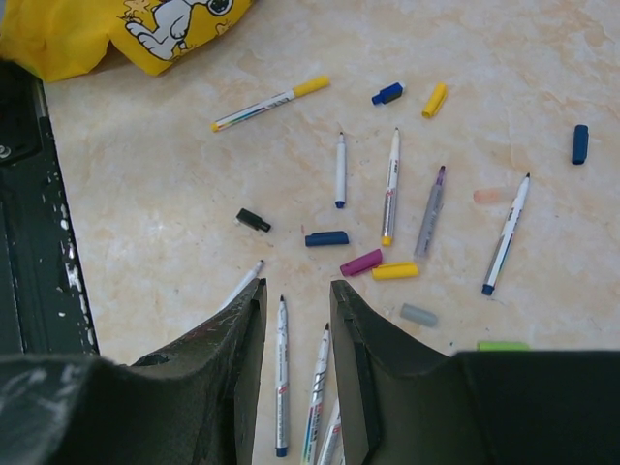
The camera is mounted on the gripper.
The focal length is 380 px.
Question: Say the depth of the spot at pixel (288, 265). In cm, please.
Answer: around 36.9 cm

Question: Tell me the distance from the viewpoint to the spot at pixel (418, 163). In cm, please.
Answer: around 39.4 cm

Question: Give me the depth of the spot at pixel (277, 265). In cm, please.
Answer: around 37.0 cm

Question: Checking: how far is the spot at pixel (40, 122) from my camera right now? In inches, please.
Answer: around 17.3 in

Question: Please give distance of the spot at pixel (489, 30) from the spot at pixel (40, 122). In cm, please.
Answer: around 53.9 cm

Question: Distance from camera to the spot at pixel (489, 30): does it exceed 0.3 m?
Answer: yes

